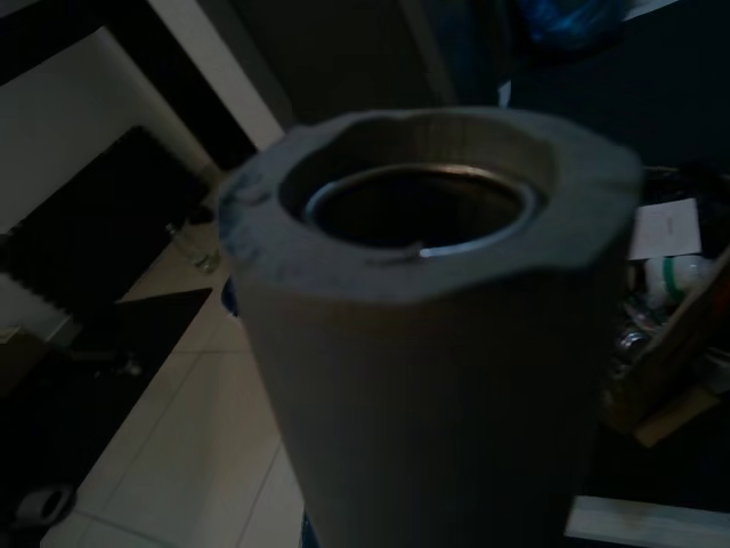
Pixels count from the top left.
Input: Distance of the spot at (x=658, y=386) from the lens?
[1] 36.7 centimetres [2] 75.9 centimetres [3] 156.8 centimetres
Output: [2] 75.9 centimetres
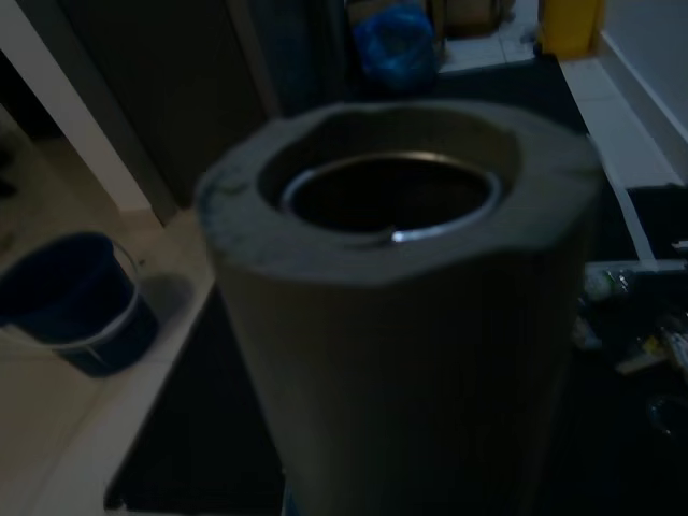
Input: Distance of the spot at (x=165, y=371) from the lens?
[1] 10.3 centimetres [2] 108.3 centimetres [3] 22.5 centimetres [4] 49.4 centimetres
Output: [2] 108.3 centimetres
